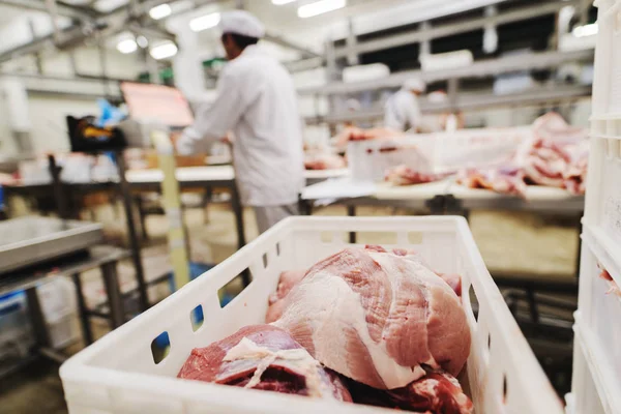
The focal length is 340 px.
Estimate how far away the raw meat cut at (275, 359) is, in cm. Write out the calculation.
Endpoints: (177, 373), (351, 397)
True span ≈ 28.0 cm
Span in the image = √((351 - 177)² + (397 - 373)²) = 176 px
Distance from the camera = focal length × true span / span in the image = 340 × 28.0 / 176 = 54.1 cm
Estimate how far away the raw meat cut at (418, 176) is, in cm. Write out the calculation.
Endpoints: (385, 176), (445, 176)
True span ≈ 39.0 cm
Span in the image = 445 - 385 = 60 px
Distance from the camera = focal length × true span / span in the image = 340 × 39.0 / 60 = 221.0 cm
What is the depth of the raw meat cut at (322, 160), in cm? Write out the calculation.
Endpoints: (304, 162), (344, 160)
True span ≈ 37.1 cm
Span in the image = √((344 - 304)² + (162 - 160)²) = 40 px
Distance from the camera = focal length × true span / span in the image = 340 × 37.1 / 40 = 315.4 cm
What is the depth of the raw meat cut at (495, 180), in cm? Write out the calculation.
Endpoints: (457, 174), (526, 185)
True span ≈ 39.5 cm
Span in the image = √((526 - 457)² + (185 - 174)²) = 70 px
Distance from the camera = focal length × true span / span in the image = 340 × 39.5 / 70 = 191.9 cm
